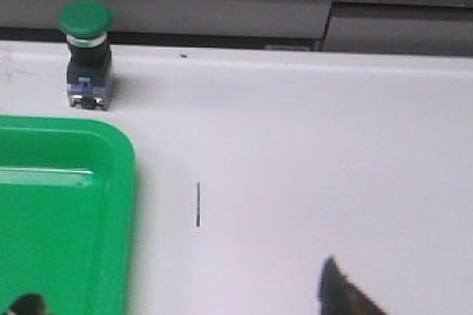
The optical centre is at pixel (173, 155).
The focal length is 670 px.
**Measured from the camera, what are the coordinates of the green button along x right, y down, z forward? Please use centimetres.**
(-6.1, -9.3, 46.4)

